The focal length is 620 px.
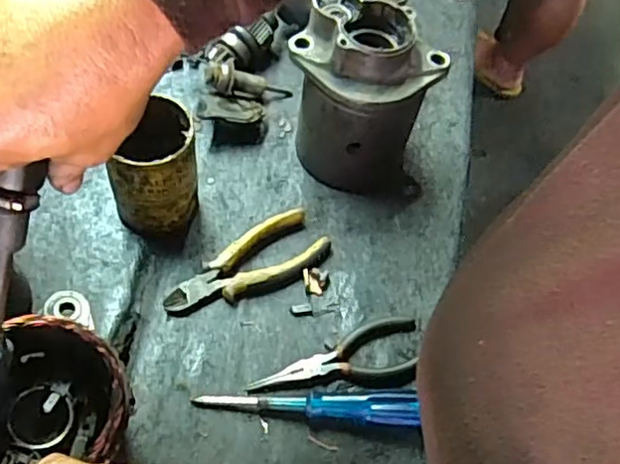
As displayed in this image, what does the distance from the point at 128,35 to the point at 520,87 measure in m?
1.74

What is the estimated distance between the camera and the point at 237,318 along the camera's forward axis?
0.55 metres

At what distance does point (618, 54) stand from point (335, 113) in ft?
6.18

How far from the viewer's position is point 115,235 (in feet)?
1.88

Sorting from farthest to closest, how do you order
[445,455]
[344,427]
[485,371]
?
[344,427], [445,455], [485,371]

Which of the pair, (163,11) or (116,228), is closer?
(163,11)

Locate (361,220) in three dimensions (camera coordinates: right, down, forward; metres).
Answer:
(0.050, -0.011, 0.614)

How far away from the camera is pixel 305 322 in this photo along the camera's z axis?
1.831 feet

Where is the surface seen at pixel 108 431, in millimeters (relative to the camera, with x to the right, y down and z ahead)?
(-130, 129, 394)

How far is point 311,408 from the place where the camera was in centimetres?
50.2

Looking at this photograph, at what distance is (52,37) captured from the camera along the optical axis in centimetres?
25.5

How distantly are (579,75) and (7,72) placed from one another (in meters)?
2.00

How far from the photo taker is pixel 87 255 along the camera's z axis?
0.56 metres

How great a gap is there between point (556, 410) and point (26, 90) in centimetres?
26.0

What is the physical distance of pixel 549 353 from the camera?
26.8 cm

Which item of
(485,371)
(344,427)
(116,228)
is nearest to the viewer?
(485,371)

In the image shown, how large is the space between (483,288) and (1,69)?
246 millimetres

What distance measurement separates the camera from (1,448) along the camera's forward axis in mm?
427

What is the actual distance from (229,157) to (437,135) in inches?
8.87

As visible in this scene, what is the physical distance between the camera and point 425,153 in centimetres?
66.1

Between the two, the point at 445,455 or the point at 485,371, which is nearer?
the point at 485,371

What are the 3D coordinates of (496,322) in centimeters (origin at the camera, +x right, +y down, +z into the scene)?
(8.9, 4.3, 29.8)

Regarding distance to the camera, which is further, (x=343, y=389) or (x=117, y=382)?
(x=343, y=389)
